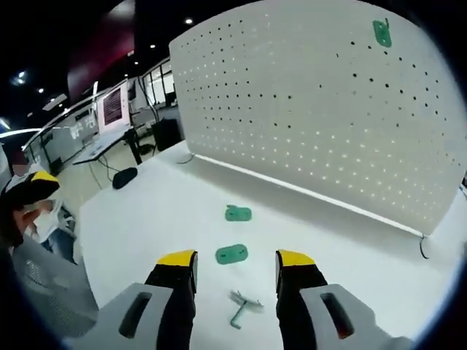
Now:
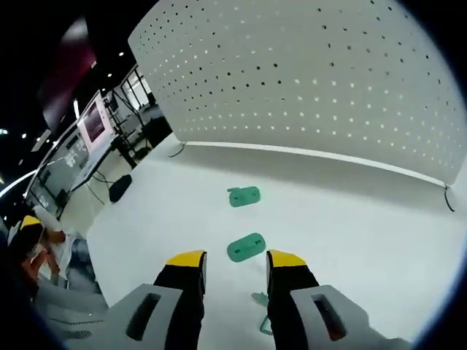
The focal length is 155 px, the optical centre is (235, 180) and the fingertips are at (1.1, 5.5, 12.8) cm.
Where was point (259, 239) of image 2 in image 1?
[243, 249]
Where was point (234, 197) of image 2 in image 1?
[230, 213]
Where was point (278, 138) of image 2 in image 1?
[276, 172]
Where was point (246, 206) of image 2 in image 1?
[238, 222]
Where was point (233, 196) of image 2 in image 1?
[229, 212]
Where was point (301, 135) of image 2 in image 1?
[296, 174]
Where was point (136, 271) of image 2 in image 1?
[124, 263]
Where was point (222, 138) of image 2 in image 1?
[229, 160]
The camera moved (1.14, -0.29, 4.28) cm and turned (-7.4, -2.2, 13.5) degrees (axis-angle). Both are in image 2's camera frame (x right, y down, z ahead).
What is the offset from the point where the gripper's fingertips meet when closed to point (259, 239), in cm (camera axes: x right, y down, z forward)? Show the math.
Same point in image 1: (243, 249)
Lens distortion: too large to triangulate
Estimated depth ≈ 16.5 cm
Right of the camera ≈ 2.7 cm
Down from the camera ≈ 6.7 cm
Offset = (right, down, depth) - fingertips = (2.7, 6.7, 16.5) - (1.1, 5.5, 12.8) = (1.6, 1.2, 3.7) cm
Between the fingers? no
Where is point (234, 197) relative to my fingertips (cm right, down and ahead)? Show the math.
Same point in image 1: (230, 213)
Lens distortion: small
Without the rotation = (230, 213) rotated by (7.4, 2.2, -13.5) degrees = (241, 192)
Disparity in x = 241 - 234 = 7 px, too small to triangulate
Estimated depth ≈ 21.7 cm
Right of the camera = (x - centre x) × depth / focal length = (234 - 235) × 21.7 / 155 = -0.1 cm
Down from the camera = (y - centre y) × depth / focal length = (197 - 180) × 21.7 / 155 = 2.4 cm
Offset = (right, down, depth) - fingertips = (-0.1, 2.4, 21.7) - (1.1, 5.5, 12.8) = (-1.2, -3.1, 8.9) cm
Between the fingers? no
